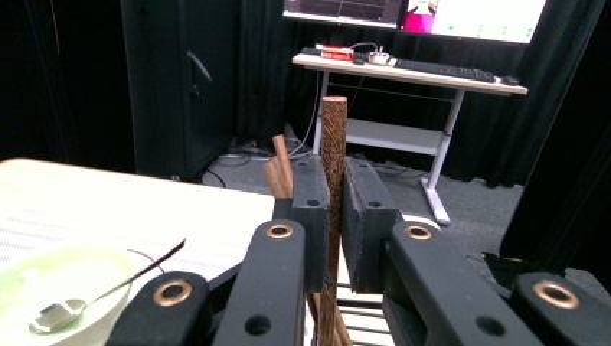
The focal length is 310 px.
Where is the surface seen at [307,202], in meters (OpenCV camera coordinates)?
(0.001, 0.007, 0.080)

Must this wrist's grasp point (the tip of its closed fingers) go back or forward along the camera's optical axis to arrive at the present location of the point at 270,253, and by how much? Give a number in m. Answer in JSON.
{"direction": "back", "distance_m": 0.048}

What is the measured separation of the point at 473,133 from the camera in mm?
1970

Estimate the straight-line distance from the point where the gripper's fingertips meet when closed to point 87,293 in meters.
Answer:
0.333

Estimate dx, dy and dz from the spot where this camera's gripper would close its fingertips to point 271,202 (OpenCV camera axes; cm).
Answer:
(-6.5, 4.2, 43.6)

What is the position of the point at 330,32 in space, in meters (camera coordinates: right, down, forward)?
(0.157, -0.826, 1.818)

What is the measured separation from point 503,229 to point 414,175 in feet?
2.076

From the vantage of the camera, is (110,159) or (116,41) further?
(110,159)

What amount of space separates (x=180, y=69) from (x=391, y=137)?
3.895ft

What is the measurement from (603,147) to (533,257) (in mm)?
480

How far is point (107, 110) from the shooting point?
134.5cm

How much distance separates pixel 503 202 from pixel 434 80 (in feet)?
3.588

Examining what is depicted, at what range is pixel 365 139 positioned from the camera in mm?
1872

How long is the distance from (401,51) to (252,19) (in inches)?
36.04

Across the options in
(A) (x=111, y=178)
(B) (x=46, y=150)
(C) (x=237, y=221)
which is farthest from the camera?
(B) (x=46, y=150)

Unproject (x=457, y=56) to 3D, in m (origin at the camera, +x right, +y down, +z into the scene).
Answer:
(0.883, -0.672, 1.784)

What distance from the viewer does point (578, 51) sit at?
1.725 metres

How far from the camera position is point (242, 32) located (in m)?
1.933

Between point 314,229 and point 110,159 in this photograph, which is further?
point 110,159

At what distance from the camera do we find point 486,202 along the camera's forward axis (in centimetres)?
189.6

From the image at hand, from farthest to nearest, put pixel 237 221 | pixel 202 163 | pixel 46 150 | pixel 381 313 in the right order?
pixel 202 163 → pixel 46 150 → pixel 237 221 → pixel 381 313

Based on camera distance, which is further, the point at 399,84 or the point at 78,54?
the point at 399,84

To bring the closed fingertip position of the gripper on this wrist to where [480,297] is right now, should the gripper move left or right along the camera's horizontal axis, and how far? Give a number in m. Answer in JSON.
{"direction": "right", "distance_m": 0.022}

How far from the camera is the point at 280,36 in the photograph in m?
1.912

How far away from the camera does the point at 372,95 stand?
6.274 feet

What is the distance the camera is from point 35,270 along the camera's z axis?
0.300 meters

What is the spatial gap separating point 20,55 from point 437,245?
160.7 centimetres
